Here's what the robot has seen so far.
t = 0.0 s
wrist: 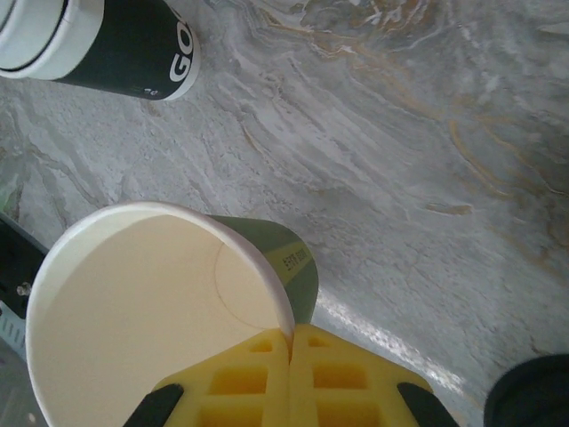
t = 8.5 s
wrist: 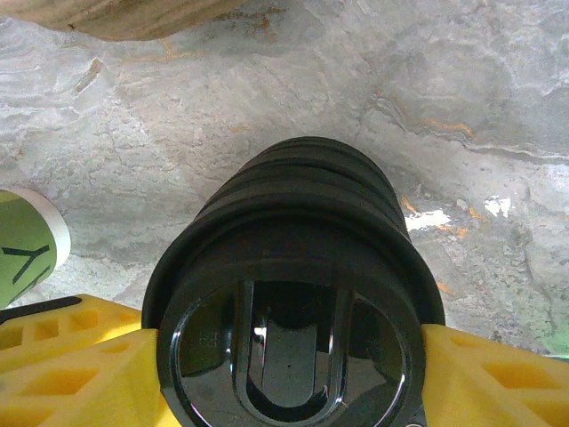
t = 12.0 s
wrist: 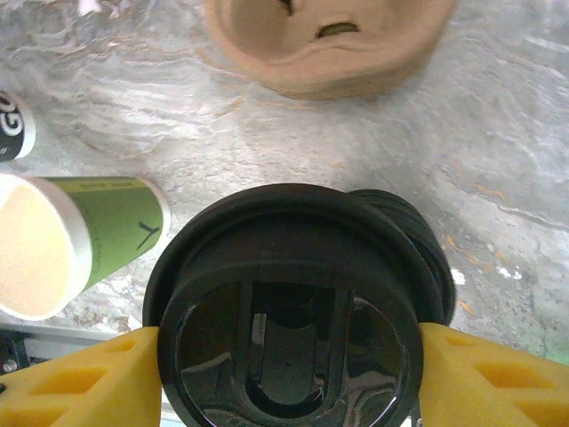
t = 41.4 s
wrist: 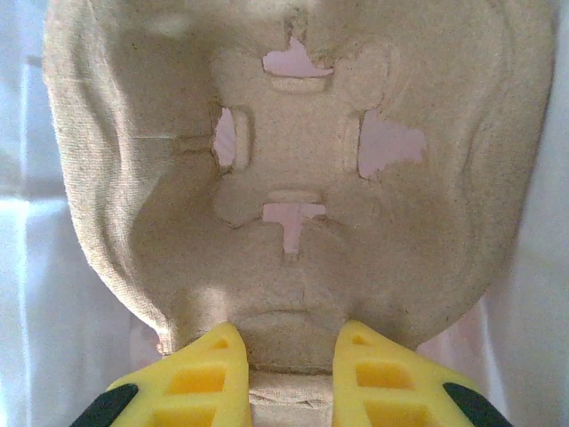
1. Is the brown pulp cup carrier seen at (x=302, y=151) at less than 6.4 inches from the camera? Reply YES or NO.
YES
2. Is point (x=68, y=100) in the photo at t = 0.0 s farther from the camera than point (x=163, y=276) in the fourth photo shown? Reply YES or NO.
YES
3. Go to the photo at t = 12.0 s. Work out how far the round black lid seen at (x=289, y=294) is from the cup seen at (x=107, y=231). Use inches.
6.7
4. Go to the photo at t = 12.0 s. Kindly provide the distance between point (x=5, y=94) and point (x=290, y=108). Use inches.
10.1
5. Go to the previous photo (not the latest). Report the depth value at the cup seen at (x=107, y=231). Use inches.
8.4
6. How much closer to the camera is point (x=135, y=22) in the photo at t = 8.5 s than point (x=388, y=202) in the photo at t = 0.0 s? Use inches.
4.2
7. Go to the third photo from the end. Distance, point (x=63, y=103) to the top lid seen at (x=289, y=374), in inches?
7.9
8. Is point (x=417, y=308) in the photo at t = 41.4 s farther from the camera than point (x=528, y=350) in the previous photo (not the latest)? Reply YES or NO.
NO
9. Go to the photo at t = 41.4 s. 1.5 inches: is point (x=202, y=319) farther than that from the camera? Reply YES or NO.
YES
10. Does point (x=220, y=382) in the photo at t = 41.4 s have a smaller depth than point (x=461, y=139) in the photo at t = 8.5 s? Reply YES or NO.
YES
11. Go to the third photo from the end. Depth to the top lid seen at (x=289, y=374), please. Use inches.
3.6
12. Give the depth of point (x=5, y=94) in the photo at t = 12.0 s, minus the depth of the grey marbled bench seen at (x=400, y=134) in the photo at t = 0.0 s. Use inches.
3.7
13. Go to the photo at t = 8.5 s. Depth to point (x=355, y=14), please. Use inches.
5.8
